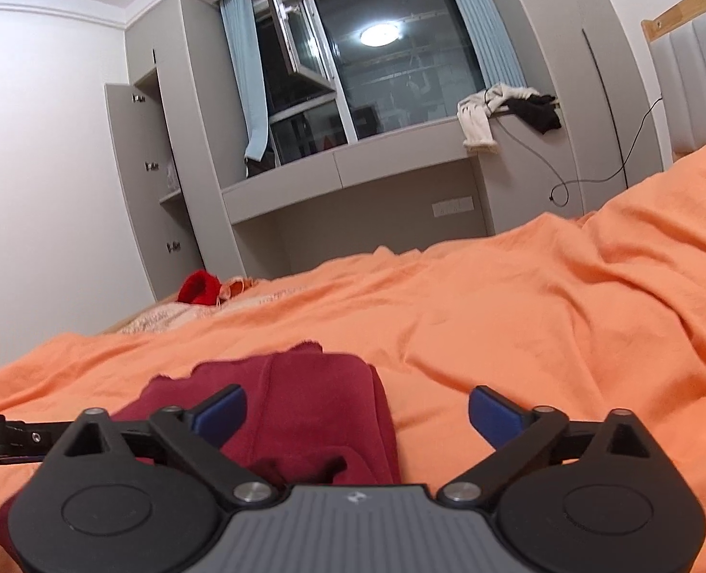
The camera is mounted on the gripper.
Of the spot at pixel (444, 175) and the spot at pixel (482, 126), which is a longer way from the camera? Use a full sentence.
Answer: Of the spot at pixel (444, 175) and the spot at pixel (482, 126), the one sitting further away is the spot at pixel (444, 175).
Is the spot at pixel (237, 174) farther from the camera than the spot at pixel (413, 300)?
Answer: yes
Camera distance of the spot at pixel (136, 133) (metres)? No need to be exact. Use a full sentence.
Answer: The distance from the camera to the spot at pixel (136, 133) is 1.9 m.
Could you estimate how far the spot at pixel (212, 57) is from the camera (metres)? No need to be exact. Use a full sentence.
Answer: Along the camera's viewing axis, the spot at pixel (212, 57) is 2.0 m out.
